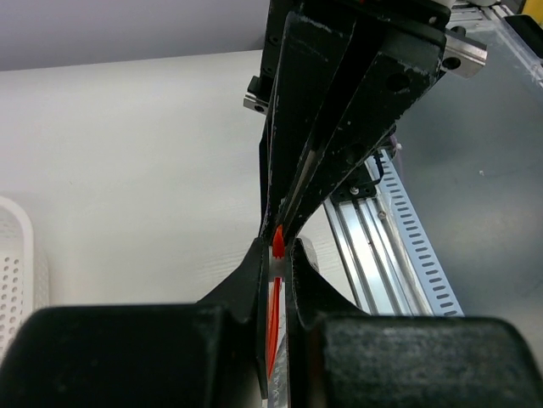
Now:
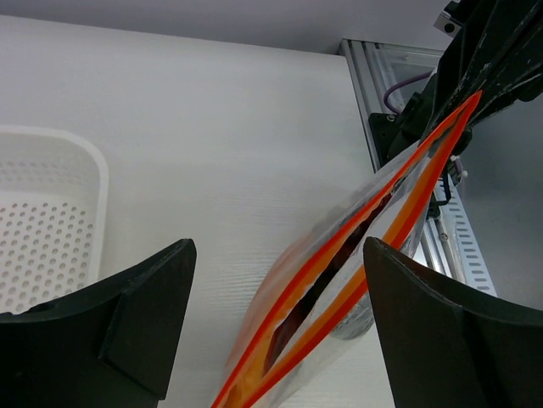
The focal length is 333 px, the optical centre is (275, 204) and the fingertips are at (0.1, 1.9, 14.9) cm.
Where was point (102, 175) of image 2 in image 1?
[23, 226]
